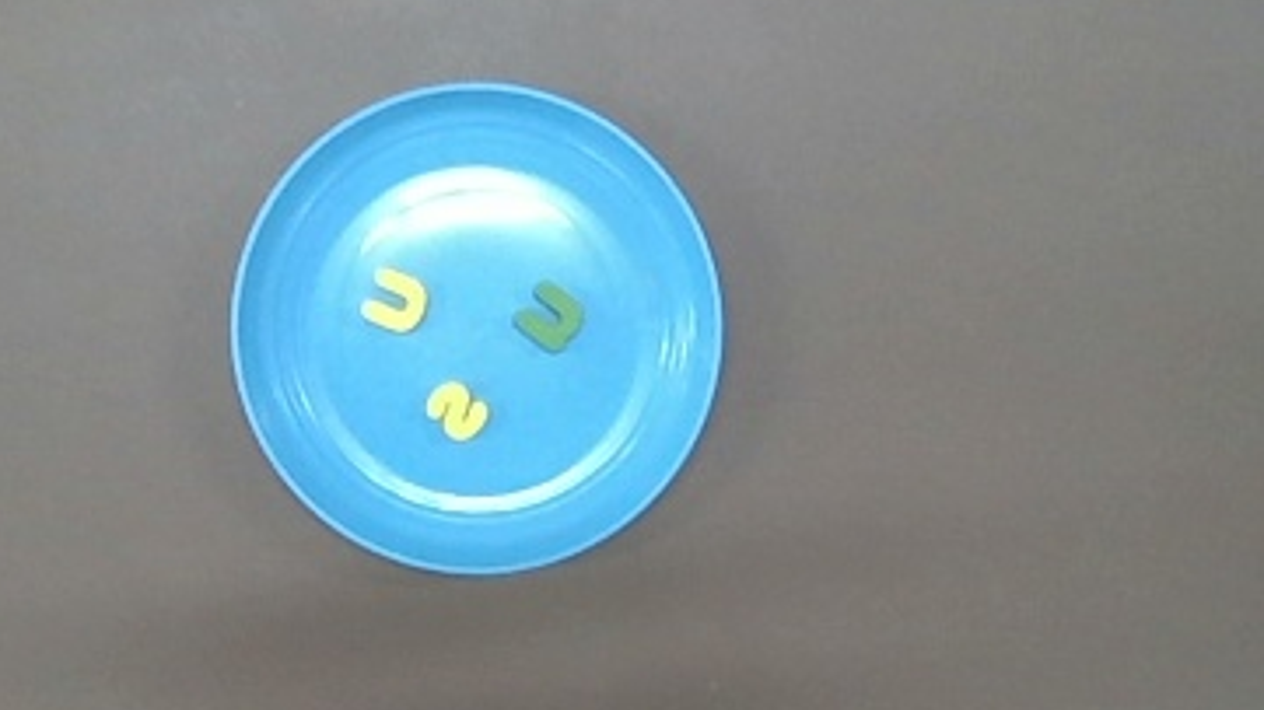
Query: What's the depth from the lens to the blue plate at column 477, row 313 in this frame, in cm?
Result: Roughly 56 centimetres.
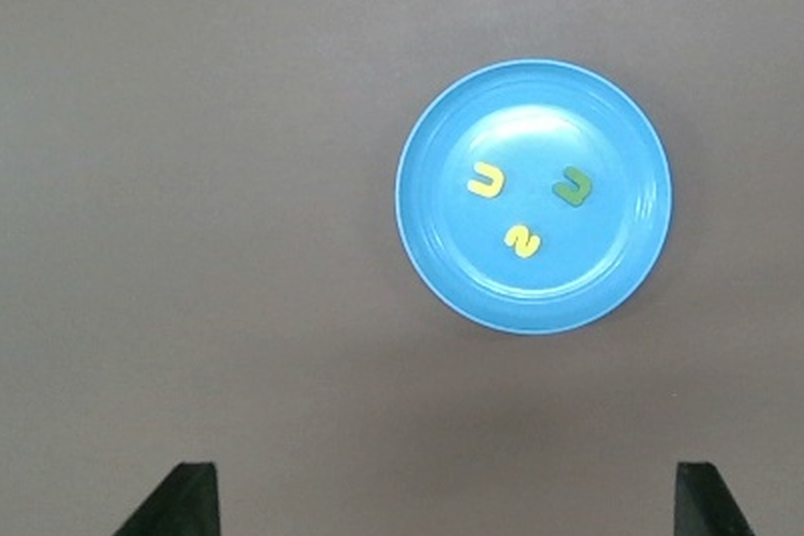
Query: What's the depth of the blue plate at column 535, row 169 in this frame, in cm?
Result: Roughly 57 centimetres.
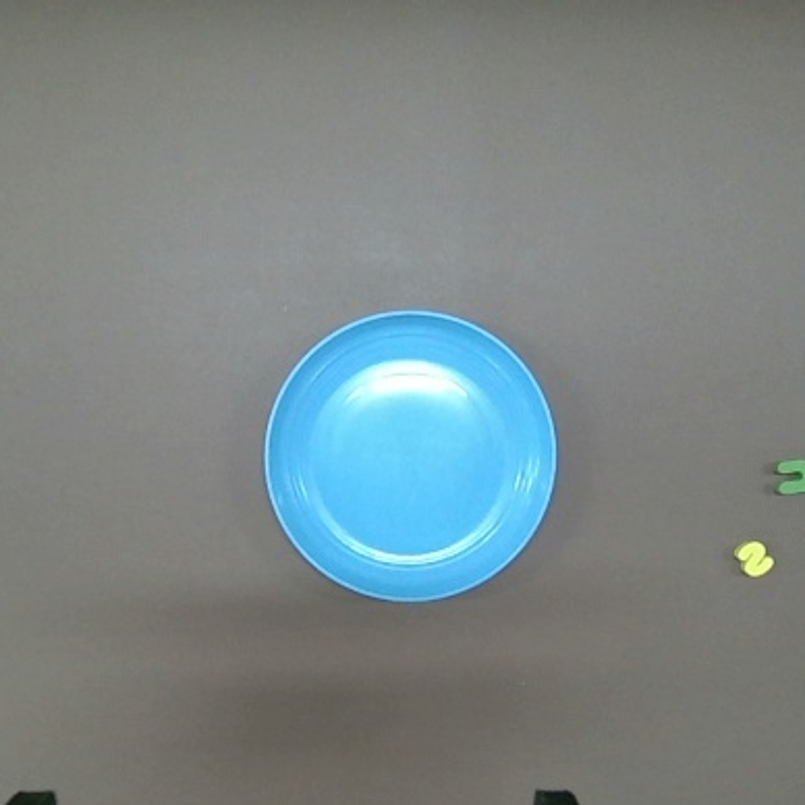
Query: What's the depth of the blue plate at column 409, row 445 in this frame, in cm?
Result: Roughly 56 centimetres.
